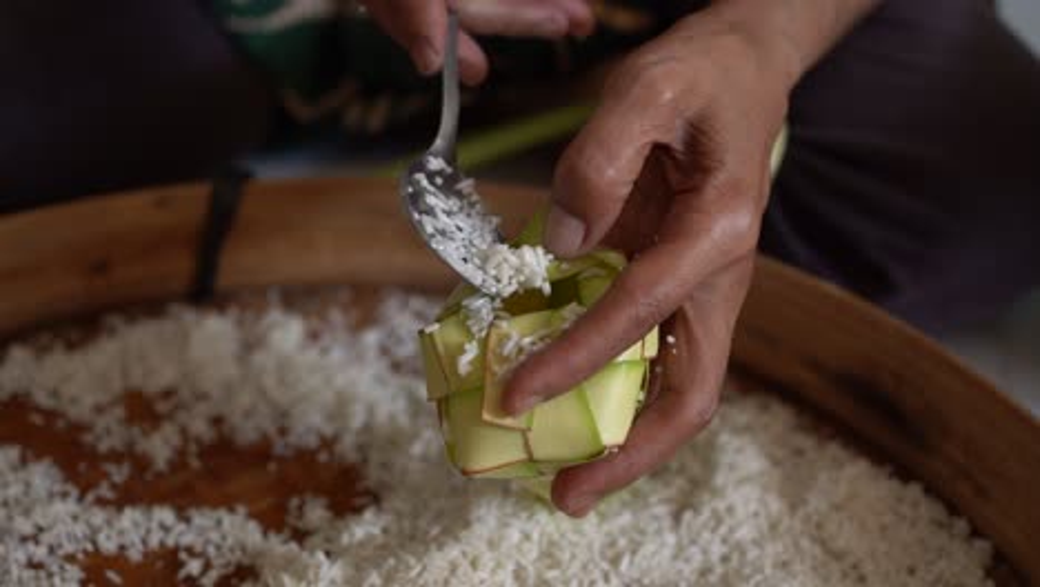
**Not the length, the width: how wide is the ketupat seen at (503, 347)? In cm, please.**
8.0 centimeters

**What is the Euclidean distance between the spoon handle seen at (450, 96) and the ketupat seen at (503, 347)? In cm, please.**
11.5 centimeters

